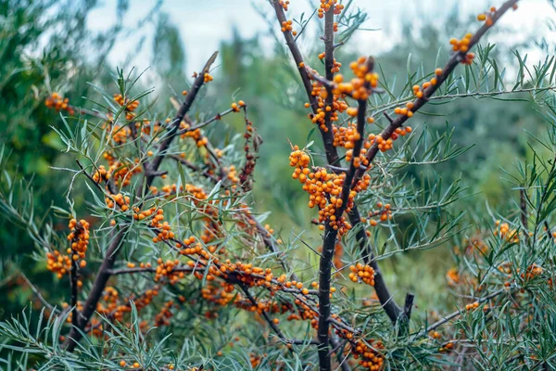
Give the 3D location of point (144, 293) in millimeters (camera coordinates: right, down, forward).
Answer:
(-324, 262, 1104)

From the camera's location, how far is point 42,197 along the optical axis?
5.20 feet

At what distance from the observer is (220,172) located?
110cm

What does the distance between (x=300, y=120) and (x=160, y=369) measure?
7.03 metres

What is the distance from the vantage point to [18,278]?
1.71 meters

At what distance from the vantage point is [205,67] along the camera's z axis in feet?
2.65

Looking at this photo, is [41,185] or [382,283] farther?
[41,185]

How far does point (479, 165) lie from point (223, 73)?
33.2 ft

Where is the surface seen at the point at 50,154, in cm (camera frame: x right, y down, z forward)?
(-88, -12, 177)

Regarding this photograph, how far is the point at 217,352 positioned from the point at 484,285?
59 centimetres

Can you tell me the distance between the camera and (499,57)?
4.92 meters

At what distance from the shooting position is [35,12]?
1.68 metres

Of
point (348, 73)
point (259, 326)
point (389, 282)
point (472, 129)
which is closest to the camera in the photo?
point (259, 326)

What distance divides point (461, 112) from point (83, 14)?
437cm

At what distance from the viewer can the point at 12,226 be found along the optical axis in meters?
1.57

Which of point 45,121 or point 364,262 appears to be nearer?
point 364,262

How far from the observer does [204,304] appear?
1.14 meters

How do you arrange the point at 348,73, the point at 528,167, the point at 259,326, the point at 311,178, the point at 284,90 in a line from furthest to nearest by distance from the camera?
1. the point at 348,73
2. the point at 284,90
3. the point at 259,326
4. the point at 528,167
5. the point at 311,178

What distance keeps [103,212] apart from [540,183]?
0.68 meters

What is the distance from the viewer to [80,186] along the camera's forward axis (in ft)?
6.64

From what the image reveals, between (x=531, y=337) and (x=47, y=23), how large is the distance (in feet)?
5.78

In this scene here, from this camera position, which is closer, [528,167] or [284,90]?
[528,167]

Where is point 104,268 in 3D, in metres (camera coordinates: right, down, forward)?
(-0.35, 0.17, 0.92)
